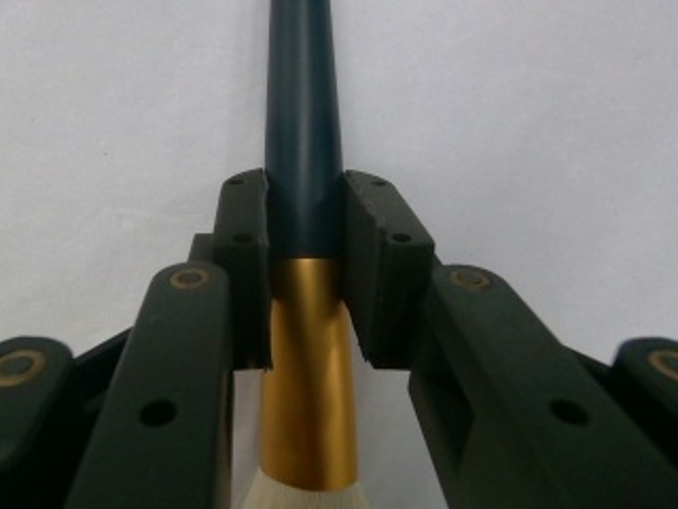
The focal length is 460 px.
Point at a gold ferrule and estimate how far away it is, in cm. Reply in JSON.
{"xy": [310, 461], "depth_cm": 8.5}
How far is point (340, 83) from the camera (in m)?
0.109
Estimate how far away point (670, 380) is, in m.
0.057
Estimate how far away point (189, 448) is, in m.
0.047
